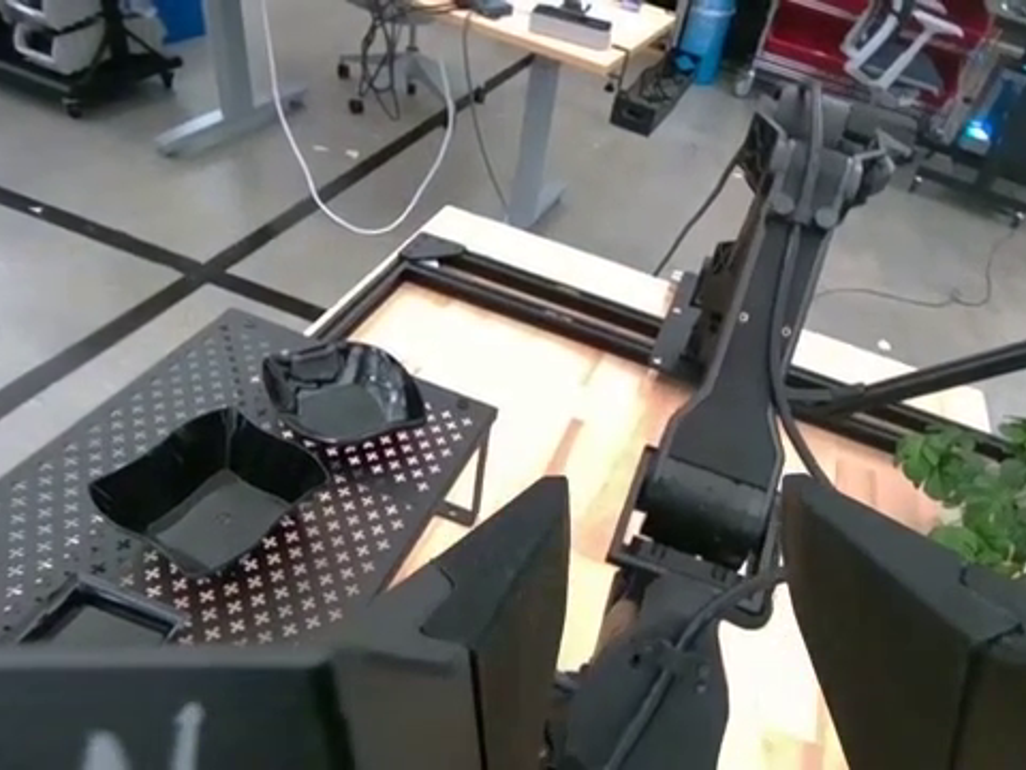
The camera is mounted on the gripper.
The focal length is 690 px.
gripper opening for the glossy mini plate @ (343, 392): 83 millimeters
